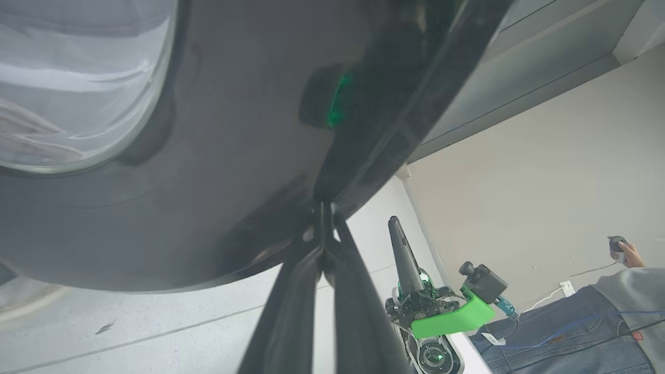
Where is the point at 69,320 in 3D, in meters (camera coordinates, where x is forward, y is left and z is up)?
(0.418, 0.456, -0.243)

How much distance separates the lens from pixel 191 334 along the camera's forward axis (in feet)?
1.901

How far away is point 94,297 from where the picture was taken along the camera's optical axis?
46.0cm

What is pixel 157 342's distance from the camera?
0.517 metres

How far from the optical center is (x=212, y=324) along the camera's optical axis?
2.062ft

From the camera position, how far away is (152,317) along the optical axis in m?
0.529

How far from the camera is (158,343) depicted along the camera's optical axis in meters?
0.518

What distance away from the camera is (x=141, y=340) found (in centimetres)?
49.6

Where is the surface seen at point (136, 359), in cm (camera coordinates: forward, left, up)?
(47.7, 37.8, -34.6)

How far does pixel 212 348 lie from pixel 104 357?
0.744 feet

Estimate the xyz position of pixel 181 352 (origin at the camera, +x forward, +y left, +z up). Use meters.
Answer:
(0.546, 0.328, -0.376)

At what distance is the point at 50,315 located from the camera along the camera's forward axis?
400 mm

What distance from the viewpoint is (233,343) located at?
2.151ft
